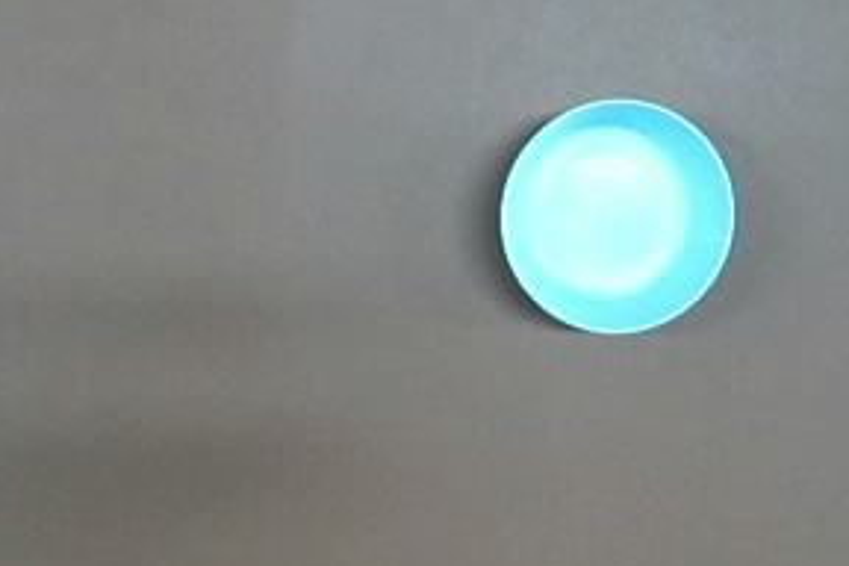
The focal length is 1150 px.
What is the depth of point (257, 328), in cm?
63.4
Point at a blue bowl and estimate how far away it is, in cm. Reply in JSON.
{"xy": [620, 196], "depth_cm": 62.4}
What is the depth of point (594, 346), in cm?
63.7
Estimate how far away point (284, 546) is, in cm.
64.8
